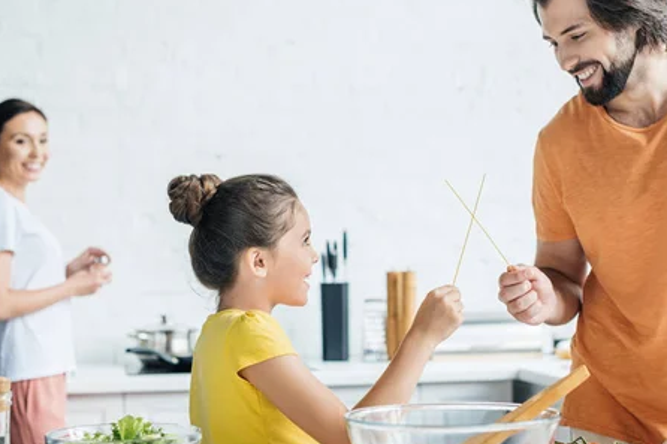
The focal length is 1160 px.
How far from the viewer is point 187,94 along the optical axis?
4159 mm

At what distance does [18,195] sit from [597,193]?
6.23ft

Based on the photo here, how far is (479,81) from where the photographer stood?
14.3ft

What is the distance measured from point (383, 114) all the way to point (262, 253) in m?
2.21

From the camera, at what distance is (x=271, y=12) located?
4.23 metres

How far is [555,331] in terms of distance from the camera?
169 inches

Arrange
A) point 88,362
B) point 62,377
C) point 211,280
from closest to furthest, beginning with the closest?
point 211,280 → point 62,377 → point 88,362

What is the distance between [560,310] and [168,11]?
229cm

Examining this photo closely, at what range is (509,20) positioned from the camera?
14.4 feet

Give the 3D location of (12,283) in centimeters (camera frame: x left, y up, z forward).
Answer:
(94, -18, 341)

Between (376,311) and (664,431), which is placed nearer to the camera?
(664,431)

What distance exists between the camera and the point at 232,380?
1.94 metres

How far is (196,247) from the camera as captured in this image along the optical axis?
2.19 m

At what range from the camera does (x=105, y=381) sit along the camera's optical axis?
348cm

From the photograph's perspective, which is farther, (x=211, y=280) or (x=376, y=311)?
(x=376, y=311)

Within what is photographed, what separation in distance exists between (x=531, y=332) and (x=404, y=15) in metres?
1.30

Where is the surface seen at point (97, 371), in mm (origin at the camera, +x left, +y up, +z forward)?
(765, -486, 3783)

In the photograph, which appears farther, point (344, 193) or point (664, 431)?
point (344, 193)

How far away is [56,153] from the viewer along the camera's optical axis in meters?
4.09

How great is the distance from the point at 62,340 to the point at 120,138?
0.95 m

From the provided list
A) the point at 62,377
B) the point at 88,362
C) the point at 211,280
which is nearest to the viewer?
the point at 211,280

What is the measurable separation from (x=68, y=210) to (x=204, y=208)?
202 cm

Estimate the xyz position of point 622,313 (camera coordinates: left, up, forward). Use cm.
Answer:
(-57, -18, 227)
